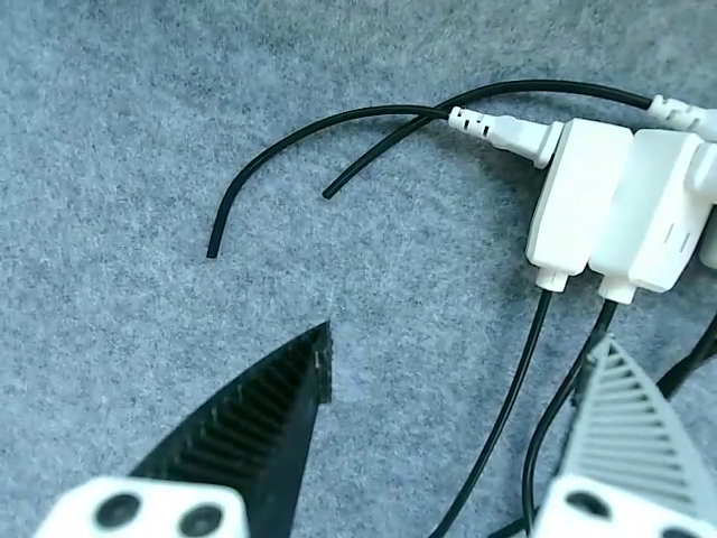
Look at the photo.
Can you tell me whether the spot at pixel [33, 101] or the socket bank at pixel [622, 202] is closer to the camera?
the socket bank at pixel [622, 202]

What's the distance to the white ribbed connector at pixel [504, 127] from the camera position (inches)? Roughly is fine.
7 inches

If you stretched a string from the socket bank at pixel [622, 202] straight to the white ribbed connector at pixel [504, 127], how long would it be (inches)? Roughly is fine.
2 inches

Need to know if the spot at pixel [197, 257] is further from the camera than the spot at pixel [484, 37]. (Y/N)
Y

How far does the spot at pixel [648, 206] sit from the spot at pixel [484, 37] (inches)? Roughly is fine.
3 inches

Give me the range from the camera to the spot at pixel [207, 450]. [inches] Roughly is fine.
3 inches

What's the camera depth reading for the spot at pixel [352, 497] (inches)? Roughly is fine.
9 inches

